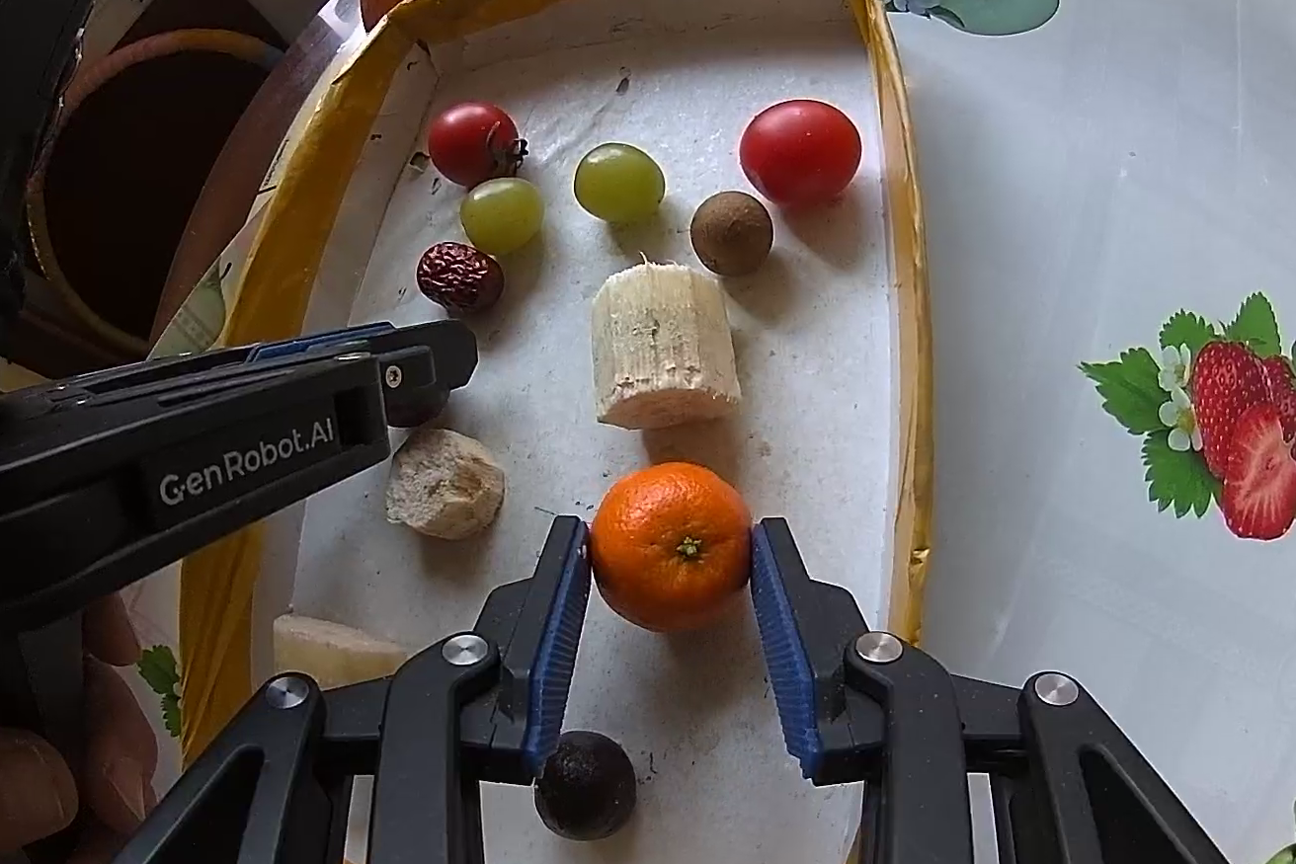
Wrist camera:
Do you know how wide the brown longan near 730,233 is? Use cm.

2.2 cm

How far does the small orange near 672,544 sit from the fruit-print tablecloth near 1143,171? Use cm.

18.1 cm

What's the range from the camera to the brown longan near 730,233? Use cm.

14.9 cm

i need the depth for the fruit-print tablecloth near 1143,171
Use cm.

14.0 cm

